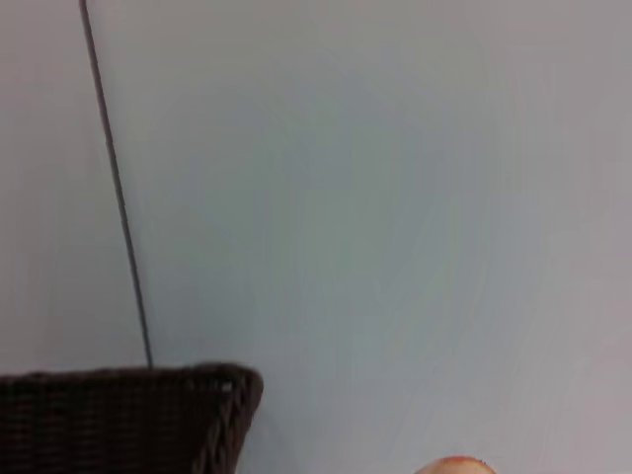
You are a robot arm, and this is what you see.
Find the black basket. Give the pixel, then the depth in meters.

x=129, y=420, 0.36 m

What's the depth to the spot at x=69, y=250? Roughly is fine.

Roughly 0.36 m

